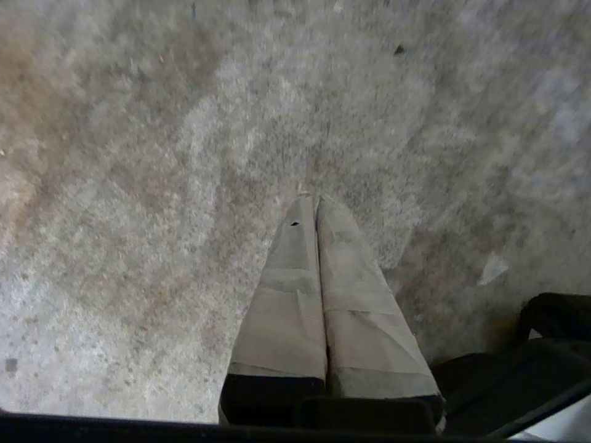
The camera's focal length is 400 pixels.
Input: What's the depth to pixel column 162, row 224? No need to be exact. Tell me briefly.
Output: Approximately 509 mm.
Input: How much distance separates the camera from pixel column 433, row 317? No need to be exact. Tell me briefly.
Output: Approximately 535 mm.
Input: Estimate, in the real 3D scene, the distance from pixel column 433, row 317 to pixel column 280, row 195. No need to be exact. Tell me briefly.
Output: ~260 mm
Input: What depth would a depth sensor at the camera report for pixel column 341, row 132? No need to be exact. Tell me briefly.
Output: Around 495 mm.
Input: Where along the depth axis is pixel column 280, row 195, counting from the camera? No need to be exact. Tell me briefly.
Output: The depth is 505 mm.
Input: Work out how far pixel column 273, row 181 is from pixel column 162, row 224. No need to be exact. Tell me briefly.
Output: About 155 mm apart.
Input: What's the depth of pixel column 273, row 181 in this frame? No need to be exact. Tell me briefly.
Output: I'd say 502 mm.
